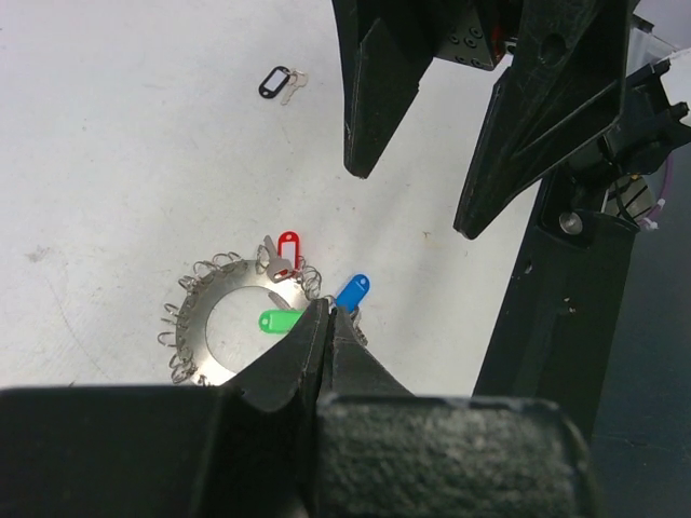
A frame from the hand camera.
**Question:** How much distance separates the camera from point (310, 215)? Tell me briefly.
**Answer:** The camera is separated from point (310, 215) by 17.8 inches.

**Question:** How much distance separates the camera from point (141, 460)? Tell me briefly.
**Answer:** The camera is separated from point (141, 460) by 1.2 inches.

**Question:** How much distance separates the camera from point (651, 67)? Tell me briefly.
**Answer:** The camera is separated from point (651, 67) by 15.1 inches.

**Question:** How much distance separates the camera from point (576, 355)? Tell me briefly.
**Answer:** The camera is separated from point (576, 355) by 17.9 inches.

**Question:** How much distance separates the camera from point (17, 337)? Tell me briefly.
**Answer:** The camera is separated from point (17, 337) by 14.7 inches.

